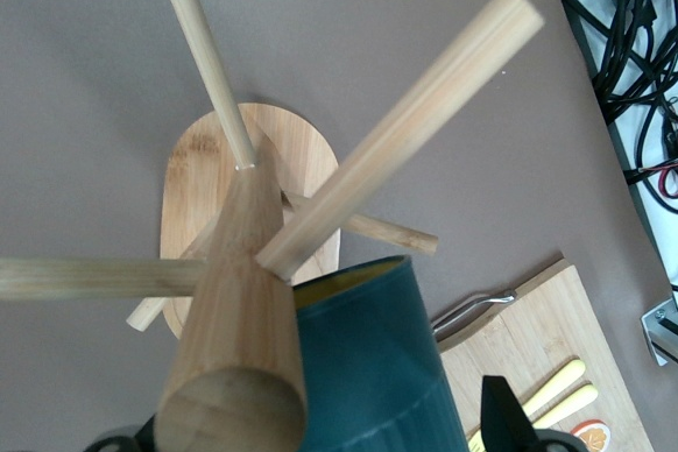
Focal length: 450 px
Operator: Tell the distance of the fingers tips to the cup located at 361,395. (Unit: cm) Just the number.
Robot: 5.0
